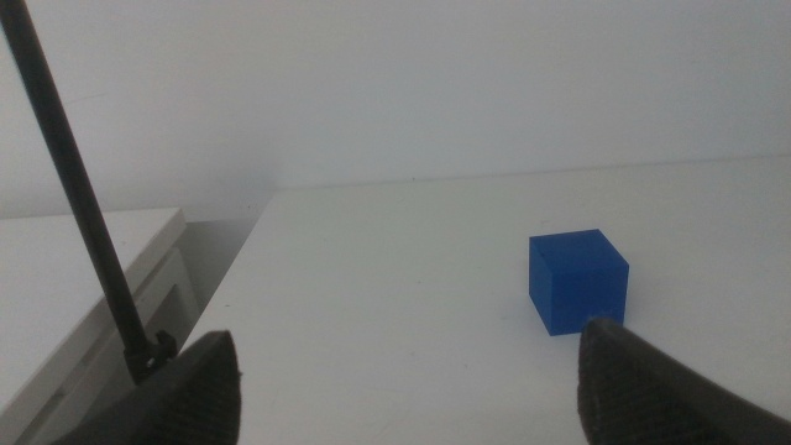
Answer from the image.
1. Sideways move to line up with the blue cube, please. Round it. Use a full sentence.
The arm's lateral step to align the jaws with the blue cube is 12 centimetres to the right.
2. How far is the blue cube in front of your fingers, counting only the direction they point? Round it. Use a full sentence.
Looking down the gripper's axis, the fingertips are behind the blue cube by 23 centimetres.
